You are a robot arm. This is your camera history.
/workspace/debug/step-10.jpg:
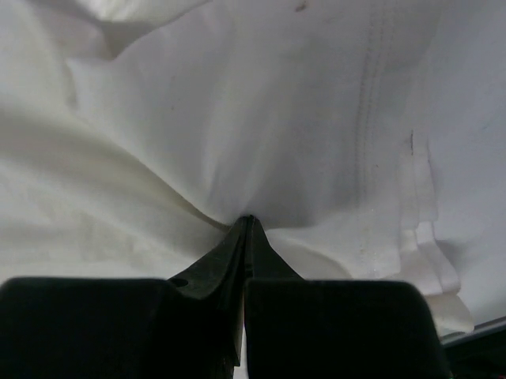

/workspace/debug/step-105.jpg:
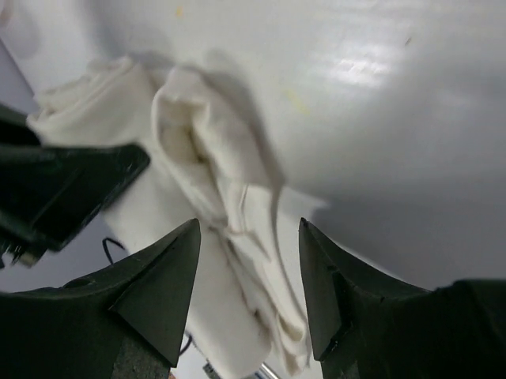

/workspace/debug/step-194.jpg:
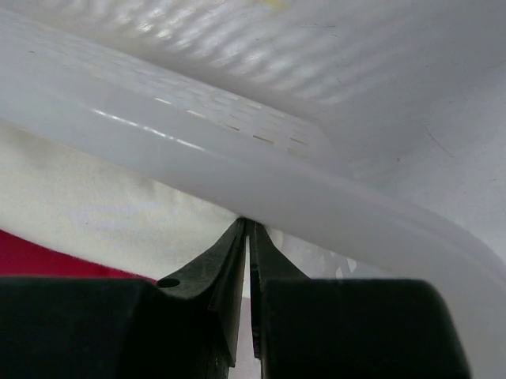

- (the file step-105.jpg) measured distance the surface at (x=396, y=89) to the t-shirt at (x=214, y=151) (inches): 3.3
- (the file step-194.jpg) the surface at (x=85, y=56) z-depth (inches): 6.3
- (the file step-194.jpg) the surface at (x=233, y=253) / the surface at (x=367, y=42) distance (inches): 3.9
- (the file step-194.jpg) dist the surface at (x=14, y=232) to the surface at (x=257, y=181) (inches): 5.3
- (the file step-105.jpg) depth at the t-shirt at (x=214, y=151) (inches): 5.5
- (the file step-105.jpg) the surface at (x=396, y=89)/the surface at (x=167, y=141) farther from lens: surface at (x=167, y=141)
